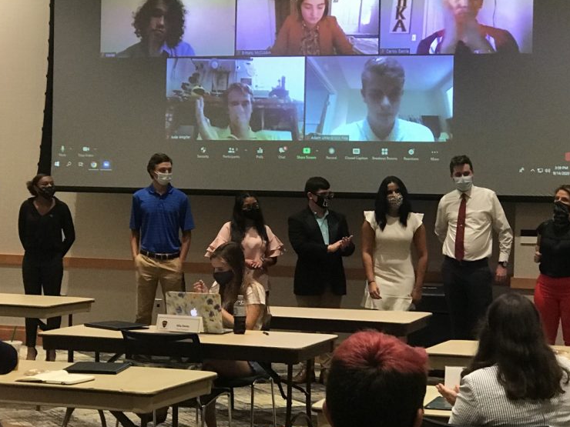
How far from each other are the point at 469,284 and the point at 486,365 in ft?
12.7

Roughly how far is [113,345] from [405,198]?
9.52ft

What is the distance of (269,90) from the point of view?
813cm

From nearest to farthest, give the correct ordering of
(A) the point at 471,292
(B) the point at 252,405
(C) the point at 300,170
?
(B) the point at 252,405 → (A) the point at 471,292 → (C) the point at 300,170

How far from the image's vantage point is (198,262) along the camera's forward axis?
8664mm

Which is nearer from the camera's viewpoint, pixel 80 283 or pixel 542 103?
pixel 542 103

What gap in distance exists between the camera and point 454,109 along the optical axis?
7.69 meters

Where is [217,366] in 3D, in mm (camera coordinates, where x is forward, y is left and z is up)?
(4894, 356, -810)

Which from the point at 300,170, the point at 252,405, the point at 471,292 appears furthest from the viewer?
the point at 300,170

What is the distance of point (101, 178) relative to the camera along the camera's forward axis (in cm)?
845

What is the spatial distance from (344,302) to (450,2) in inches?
108

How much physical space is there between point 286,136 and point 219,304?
138 inches

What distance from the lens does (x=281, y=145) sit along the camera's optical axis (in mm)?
8071

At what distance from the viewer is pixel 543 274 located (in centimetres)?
642

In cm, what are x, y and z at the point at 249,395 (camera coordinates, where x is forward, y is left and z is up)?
(687, 27, -135)

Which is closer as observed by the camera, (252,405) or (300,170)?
(252,405)

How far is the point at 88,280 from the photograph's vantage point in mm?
9052

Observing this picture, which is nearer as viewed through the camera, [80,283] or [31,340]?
[31,340]

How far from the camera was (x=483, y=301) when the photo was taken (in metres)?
6.67

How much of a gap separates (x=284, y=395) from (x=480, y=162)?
256 centimetres

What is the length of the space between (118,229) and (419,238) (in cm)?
329

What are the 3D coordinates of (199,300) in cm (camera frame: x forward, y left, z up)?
(477, 44, -45)

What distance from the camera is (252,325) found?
200 inches
